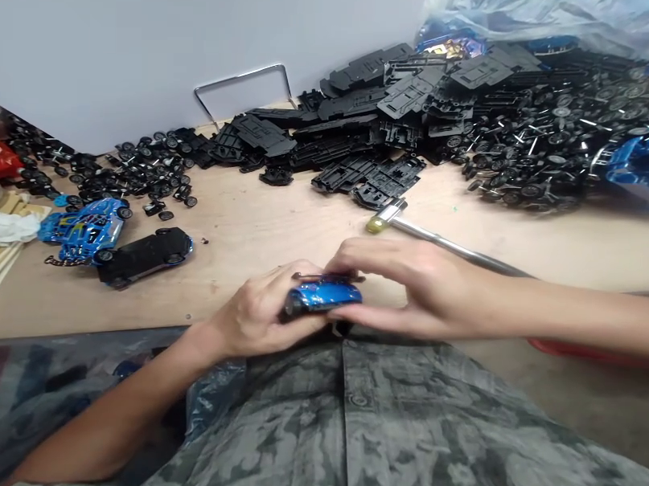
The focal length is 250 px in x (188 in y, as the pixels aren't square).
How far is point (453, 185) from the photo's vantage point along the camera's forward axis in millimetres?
362

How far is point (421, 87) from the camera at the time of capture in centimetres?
35.7

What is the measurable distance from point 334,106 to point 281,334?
1.410 feet

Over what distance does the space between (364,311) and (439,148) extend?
13.09 inches

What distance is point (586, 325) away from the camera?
15.6 cm

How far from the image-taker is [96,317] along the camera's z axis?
31.0cm

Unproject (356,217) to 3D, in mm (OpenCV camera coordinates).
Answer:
(42, -46, 346)

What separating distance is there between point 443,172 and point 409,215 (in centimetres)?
10.2

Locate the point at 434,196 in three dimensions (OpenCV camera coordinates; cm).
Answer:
(14.9, -8.5, 35.8)

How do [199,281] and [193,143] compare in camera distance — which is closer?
[199,281]

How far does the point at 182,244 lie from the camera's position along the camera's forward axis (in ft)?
1.010

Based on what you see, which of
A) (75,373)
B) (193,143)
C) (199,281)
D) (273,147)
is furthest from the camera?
(75,373)

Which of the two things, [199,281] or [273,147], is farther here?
[273,147]

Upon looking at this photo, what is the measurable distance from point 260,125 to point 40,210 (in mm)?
412

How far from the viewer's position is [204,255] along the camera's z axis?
338 mm

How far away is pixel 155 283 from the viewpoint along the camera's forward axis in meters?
0.324

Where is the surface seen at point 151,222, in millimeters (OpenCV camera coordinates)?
(-267, -40, 360)

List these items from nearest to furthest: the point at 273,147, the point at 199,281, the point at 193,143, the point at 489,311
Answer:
the point at 489,311
the point at 199,281
the point at 273,147
the point at 193,143

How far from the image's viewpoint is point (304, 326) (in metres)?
0.202

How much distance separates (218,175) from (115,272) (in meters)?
0.236

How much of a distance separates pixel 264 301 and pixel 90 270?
1.082 feet

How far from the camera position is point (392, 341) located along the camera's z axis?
0.344 metres
